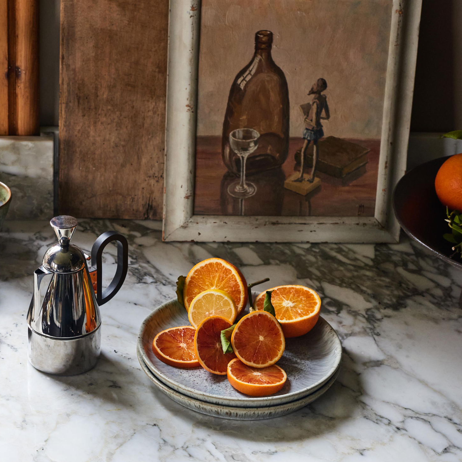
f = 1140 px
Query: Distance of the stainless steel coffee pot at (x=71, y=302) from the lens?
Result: About 4.8 feet
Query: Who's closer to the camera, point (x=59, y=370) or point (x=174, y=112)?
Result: Point (x=59, y=370)
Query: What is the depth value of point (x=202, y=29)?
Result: About 5.6 feet
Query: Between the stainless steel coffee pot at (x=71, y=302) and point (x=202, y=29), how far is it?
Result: About 1.7 feet
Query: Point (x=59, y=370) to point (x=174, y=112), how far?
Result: About 1.6 feet
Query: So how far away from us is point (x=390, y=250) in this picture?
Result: About 6.0 feet
